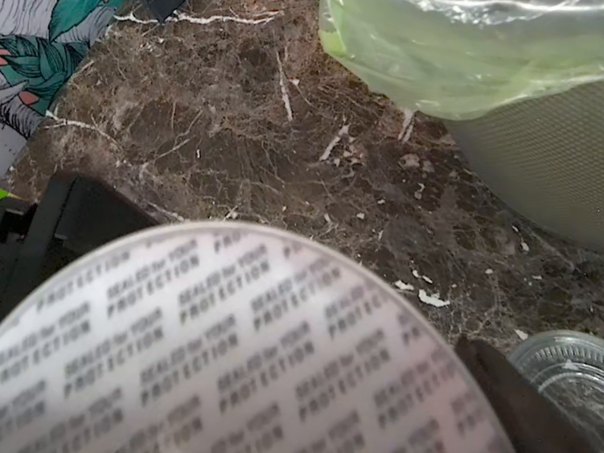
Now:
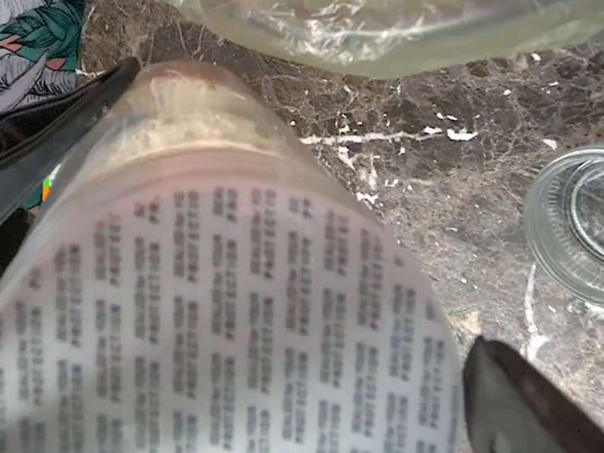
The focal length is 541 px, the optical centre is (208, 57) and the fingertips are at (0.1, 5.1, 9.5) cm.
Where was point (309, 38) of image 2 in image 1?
[450, 4]
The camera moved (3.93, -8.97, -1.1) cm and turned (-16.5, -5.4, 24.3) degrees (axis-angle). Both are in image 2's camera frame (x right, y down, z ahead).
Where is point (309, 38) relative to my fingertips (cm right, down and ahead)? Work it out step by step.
In image 1: (450, 4)
Lens distortion: small
Corrected for the turn = (450, 4) rotated by (16.5, 5.4, -24.3) degrees = (456, -291)
Parallax in y = -291 − 38 = -329 px
Pixels from centre = -291 − 57 = -348 px
Depth = (focal length × move down − pixels from centre × move ahead) / parallax = (541 × (-8.97) − (-348) × (-1.1)) / (-329) = (-4852.77 − 382.8) / (-329) = -5235.57 / (-329) = 15.9 cm
Right of the camera = (x − centre x) × depth / focal length = (309 − 208) × 15.9 / 541 = 3.0 cm
Down from the camera = (y − centre y) × depth / focal length = (38 − 57) × 15.9 / 541 = -0.6 cm
From the fingertips = (right, down, depth) − fingertips = (3.0, -0.6, 15.9) − (0.1, 5.1, 9.5) = (2.9, -5.7, 6.4) cm
Between the fingers? no
